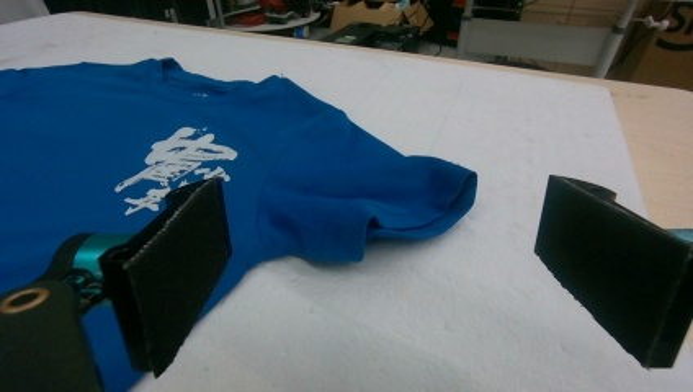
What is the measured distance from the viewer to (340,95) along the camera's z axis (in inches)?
12.25

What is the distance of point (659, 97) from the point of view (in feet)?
1.101

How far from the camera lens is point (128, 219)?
0.185 metres

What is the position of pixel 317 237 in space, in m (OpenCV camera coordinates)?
(-0.013, 0.019, 0.161)

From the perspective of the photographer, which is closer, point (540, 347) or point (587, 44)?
point (540, 347)

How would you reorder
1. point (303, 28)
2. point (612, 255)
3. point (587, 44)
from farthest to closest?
point (303, 28)
point (587, 44)
point (612, 255)

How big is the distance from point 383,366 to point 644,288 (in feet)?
0.288

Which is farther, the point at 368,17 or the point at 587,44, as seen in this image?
the point at 368,17

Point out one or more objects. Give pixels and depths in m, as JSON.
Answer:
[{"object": "fuzzy white mat", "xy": [509, 123], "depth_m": 0.269}]

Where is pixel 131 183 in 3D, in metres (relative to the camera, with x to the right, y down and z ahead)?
(-0.128, -0.007, 0.210)

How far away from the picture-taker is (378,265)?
0.163 metres

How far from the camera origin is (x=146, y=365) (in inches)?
2.43

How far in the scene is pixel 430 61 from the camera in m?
0.380

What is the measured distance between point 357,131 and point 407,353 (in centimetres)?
15.5

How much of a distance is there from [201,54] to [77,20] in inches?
12.53

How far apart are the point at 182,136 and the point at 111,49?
27.5 cm

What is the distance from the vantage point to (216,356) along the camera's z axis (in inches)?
5.12

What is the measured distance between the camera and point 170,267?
6.8 centimetres
